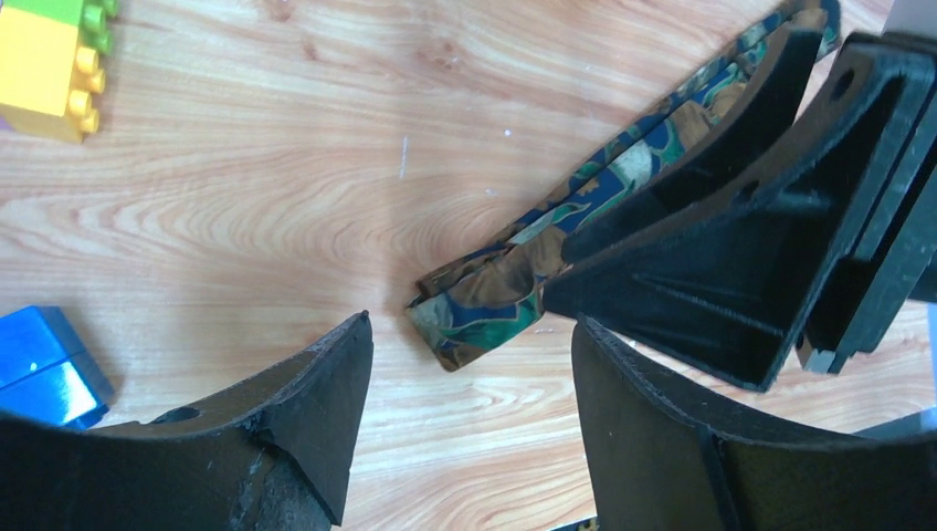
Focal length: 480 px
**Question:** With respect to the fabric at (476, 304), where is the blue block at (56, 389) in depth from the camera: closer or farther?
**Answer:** closer

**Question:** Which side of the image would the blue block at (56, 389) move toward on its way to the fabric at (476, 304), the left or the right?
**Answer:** right

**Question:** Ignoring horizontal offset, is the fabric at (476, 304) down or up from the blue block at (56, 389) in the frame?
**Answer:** up

